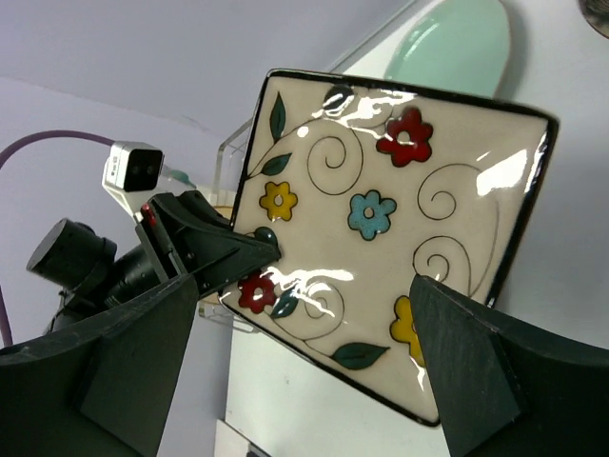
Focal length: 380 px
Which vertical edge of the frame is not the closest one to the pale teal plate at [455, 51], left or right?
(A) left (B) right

A

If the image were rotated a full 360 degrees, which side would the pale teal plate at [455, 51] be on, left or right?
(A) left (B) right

B

